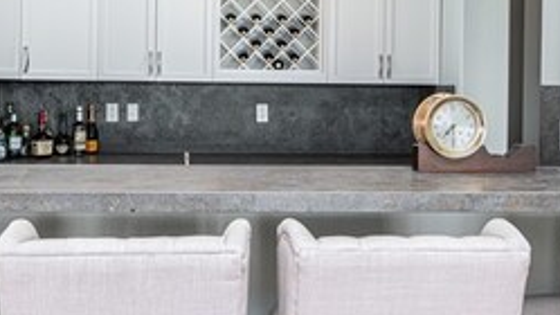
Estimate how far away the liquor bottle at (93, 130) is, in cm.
384.8
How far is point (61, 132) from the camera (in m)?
3.812
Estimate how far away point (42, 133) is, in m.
3.672
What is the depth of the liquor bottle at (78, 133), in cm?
378.5
